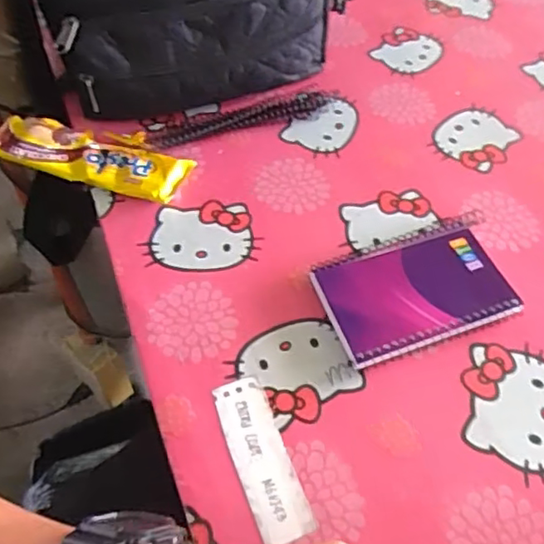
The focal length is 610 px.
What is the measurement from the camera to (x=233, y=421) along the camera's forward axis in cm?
39.2

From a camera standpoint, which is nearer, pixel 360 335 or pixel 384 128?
pixel 360 335

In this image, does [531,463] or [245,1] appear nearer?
[531,463]

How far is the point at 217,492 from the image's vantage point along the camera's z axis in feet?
1.198

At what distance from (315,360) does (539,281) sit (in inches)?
7.23

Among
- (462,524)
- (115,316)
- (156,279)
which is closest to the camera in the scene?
(462,524)

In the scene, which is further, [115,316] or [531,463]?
[115,316]

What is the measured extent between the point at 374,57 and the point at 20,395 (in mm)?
1094

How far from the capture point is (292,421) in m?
0.389

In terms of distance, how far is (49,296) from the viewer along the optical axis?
4.945 feet

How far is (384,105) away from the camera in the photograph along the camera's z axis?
590 millimetres

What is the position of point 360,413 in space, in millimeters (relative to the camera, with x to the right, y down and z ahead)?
(57, 91, 390)

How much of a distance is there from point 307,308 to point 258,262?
0.195 feet

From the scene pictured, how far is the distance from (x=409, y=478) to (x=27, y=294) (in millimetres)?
1332

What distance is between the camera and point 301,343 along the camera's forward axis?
42.5cm

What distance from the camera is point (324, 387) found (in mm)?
402

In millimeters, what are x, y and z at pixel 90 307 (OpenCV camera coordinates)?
(-243, 48, 847)

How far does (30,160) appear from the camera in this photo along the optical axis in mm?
523

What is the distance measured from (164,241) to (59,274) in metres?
0.382

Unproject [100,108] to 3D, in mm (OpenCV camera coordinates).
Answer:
(-154, -149, 566)

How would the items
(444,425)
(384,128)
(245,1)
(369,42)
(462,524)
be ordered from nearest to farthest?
(462,524) < (444,425) < (245,1) < (384,128) < (369,42)

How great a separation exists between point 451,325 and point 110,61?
0.350 m

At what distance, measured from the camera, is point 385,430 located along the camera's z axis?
382mm
